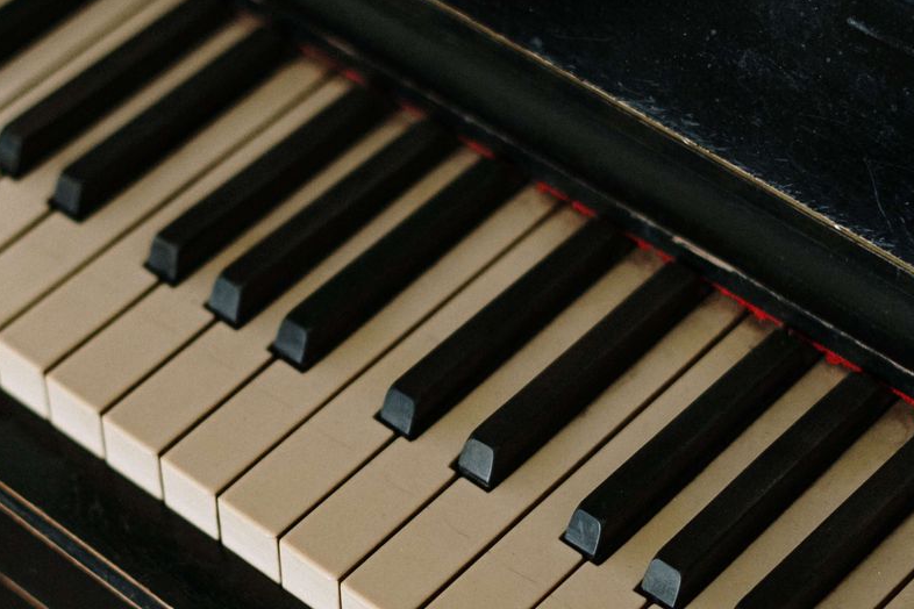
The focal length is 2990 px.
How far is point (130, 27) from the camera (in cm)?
91.4
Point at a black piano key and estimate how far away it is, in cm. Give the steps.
Position in the image: (687, 446)
Edge pixels: (576, 546), (798, 341)
Span in pixels = sqrt((798 - 576)^2 + (546 - 341)^2) = 302 px
Actual span: about 7.9 cm
Depth = focal length * actual span / span in pixels = 2990 * 7.9 / 302 = 78.2 cm
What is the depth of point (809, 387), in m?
0.800
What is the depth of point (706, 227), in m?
0.814
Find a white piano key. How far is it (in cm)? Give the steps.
Position in the image: (330, 374)
Edge pixels: (166, 499), (545, 194)
Span in pixels = sqrt((545 - 166)^2 + (499 - 194)^2) = 486 px
Actual span: about 13.1 cm
Depth = focal length * actual span / span in pixels = 2990 * 13.1 / 486 = 80.6 cm
